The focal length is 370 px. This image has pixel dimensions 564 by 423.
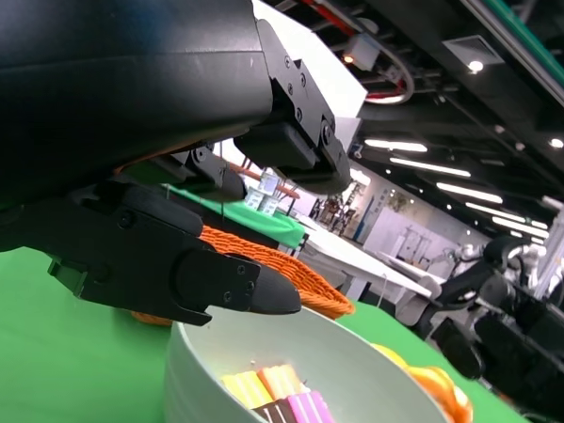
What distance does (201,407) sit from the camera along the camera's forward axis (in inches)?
6.83

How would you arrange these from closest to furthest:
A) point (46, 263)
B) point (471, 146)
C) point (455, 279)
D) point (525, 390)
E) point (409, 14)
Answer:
1. point (525, 390)
2. point (46, 263)
3. point (455, 279)
4. point (409, 14)
5. point (471, 146)

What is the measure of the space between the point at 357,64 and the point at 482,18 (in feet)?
6.653

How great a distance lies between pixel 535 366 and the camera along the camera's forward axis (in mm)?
278

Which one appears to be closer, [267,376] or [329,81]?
[267,376]

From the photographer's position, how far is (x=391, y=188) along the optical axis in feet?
20.729

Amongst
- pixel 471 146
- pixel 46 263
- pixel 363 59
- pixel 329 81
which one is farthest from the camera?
pixel 471 146

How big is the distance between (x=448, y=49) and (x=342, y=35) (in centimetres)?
149.0

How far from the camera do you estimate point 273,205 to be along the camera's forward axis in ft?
3.821

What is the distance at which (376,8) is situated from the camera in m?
4.222

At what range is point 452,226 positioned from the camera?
21.130ft

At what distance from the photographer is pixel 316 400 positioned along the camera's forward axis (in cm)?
29.3

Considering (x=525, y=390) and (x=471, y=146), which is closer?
(x=525, y=390)

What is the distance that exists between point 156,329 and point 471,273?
201.3 cm

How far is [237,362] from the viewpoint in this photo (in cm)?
32.1

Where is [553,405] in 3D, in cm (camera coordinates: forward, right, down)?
(27.1, 20.3, 14.6)

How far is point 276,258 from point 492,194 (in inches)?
269.69

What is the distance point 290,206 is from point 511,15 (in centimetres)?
334.6

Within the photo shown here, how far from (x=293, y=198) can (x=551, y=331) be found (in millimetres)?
951

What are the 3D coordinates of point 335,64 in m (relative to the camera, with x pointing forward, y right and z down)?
(2.586, 0.376, -1.033)

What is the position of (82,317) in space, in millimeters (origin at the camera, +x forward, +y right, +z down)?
(352, -193, 103)

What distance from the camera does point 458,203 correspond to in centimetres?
643.5

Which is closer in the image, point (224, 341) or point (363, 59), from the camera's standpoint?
point (224, 341)
